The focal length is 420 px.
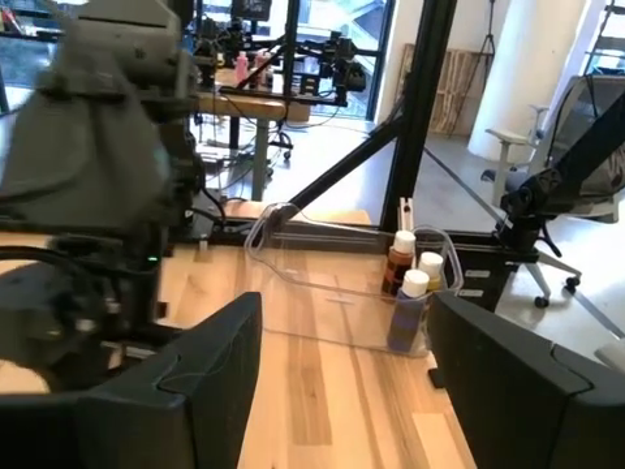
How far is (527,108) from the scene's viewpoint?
13.255 feet

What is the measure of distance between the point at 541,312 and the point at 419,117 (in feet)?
6.26

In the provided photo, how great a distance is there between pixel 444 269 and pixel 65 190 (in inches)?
19.15

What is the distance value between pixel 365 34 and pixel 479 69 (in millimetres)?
1362

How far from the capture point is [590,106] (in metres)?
1.82

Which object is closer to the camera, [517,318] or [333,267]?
[333,267]

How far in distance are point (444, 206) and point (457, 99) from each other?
2.28 m

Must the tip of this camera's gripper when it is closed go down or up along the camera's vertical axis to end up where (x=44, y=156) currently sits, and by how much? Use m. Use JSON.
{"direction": "up", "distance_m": 0.053}

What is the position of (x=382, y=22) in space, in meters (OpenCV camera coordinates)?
(0.747, -2.267, 4.525)

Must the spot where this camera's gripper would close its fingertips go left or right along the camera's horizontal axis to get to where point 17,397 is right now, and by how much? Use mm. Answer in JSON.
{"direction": "left", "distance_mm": 34}

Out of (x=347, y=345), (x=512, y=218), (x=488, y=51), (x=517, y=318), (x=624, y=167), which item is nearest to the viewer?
(x=347, y=345)

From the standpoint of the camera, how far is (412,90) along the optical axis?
1.999ft

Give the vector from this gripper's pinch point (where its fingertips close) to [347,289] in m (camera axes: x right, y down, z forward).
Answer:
(0.041, 0.061, 0.513)

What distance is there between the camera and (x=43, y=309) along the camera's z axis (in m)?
0.19

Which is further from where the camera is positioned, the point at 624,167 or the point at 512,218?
the point at 624,167

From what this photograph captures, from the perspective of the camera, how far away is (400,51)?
4740 millimetres

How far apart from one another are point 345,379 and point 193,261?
1.014 ft

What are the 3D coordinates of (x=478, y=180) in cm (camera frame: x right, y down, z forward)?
(151.4, -49.2, 385.2)

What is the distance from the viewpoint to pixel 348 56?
1926mm

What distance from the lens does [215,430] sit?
70 mm

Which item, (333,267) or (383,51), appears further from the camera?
(383,51)

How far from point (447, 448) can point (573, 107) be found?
192.6cm

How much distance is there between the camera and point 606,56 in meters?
3.88

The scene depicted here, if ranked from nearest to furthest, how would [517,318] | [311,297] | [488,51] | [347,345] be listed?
[347,345] → [311,297] → [517,318] → [488,51]

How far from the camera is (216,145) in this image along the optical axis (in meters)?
3.30

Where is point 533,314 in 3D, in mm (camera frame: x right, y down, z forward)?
(1109, 403, 2110)

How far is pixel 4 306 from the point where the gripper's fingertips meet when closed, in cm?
16.9
